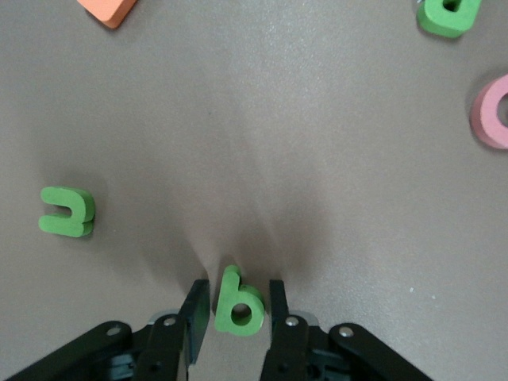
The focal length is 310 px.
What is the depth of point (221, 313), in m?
0.15
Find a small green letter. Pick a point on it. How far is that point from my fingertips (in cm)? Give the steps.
Where the fingertips would meet: at (237, 310), depth: about 16.4 cm
Small green letter: at (233, 294), depth: about 15.0 cm
Ahead = object depth - fingertip depth = 15.0 - 16.4 = -1.4 cm
Right of the fingertips: about -0.1 cm
Down from the fingertips: about -1.3 cm
Total distance = sqrt(ahead^2 + right^2 + down^2) = sqrt((-1.4)^2 + (-0.1)^2 + (-1.3)^2) = 1.9 cm
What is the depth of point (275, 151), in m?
0.15
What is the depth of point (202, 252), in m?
0.16
